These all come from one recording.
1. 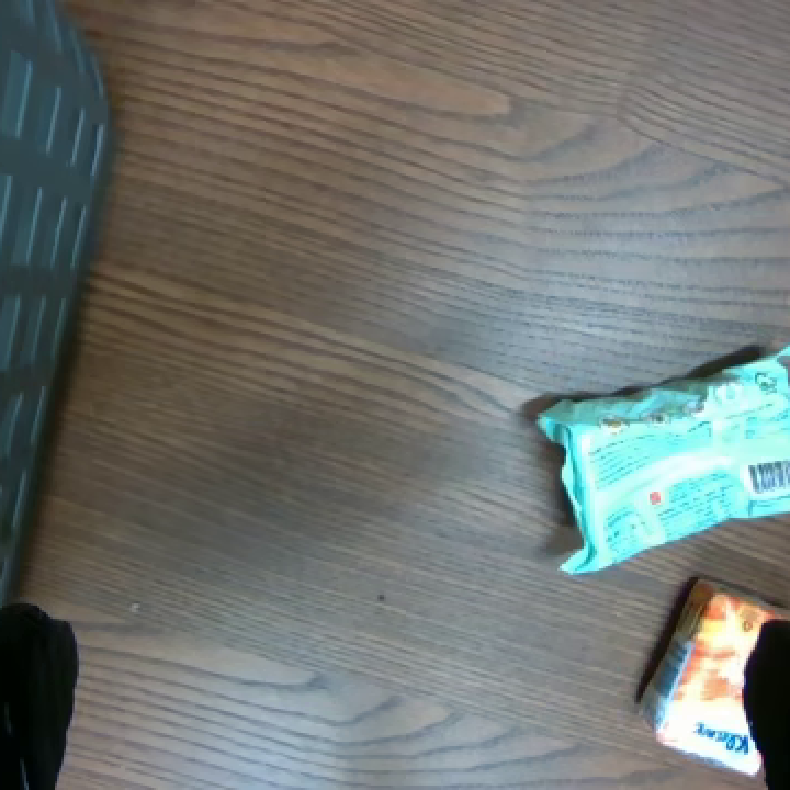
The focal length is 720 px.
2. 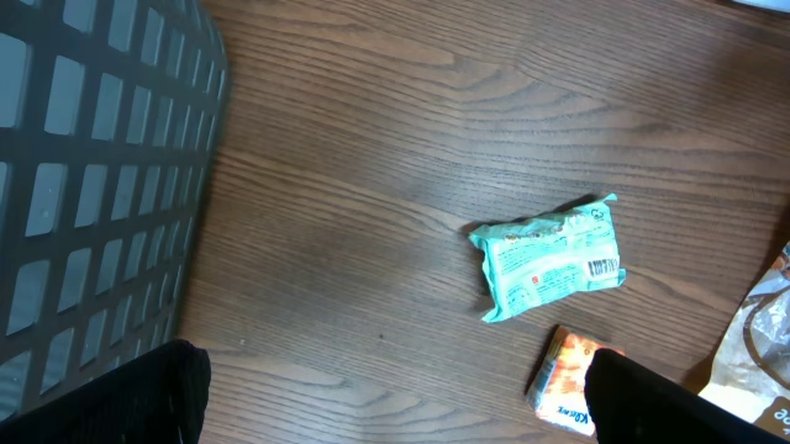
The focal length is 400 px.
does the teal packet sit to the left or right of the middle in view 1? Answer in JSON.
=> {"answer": "right"}
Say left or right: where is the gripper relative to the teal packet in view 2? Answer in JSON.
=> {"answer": "left"}
